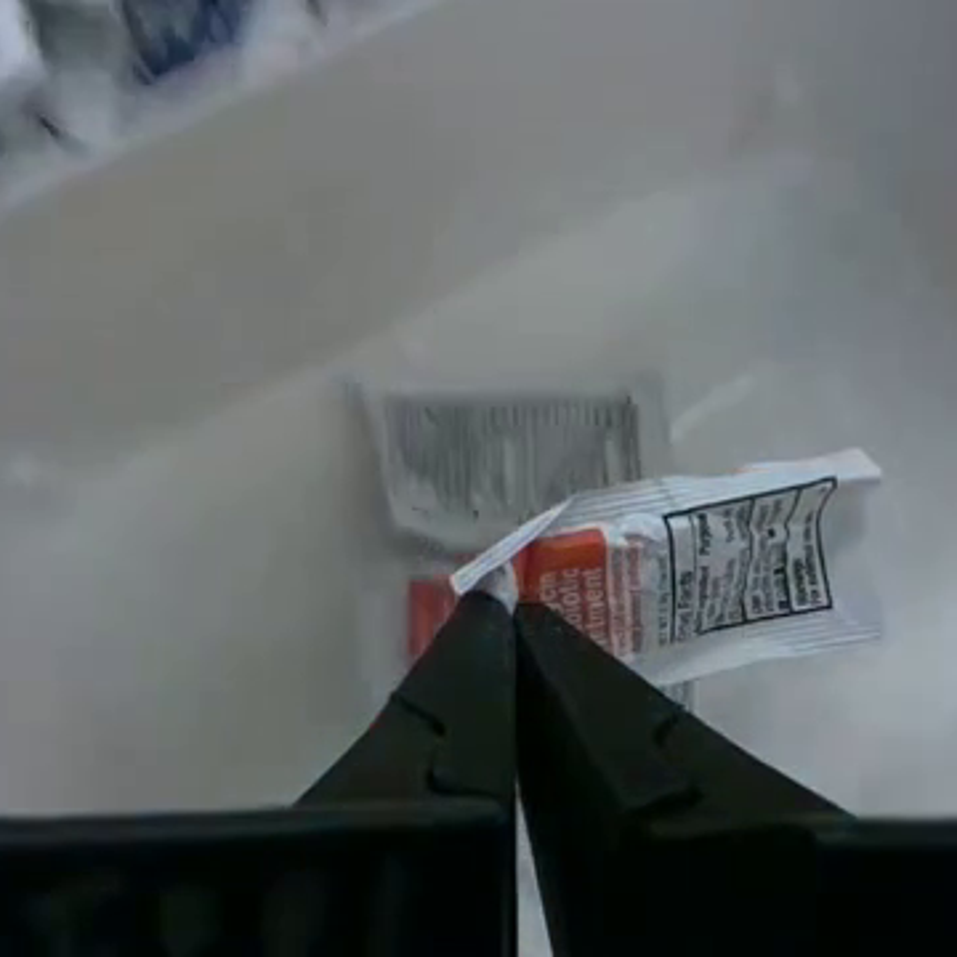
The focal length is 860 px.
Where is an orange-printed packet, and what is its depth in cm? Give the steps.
Location: (703, 572)
Edges: (658, 479), (686, 679)
Size in pixels = sqrt((686 - 658)^2 + (679 - 479)^2) = 202 px
True size ≈ 2.7 cm
Distance = focal length * true size / size in pixels = 860 * 2.7 / 202 = 11.5 cm
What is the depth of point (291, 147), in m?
0.09
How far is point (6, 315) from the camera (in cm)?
9.5
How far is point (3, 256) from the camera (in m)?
0.09
